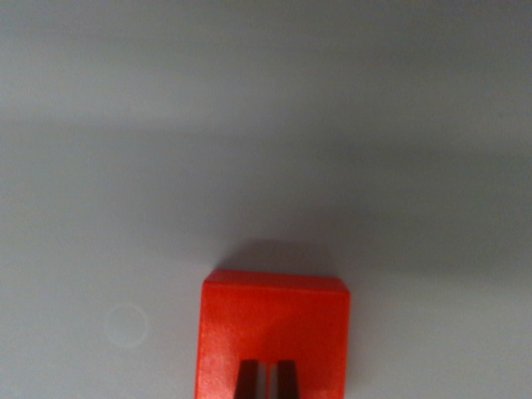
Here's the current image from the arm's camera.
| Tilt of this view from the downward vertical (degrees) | 3 deg |
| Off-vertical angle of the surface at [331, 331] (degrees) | 87 deg |
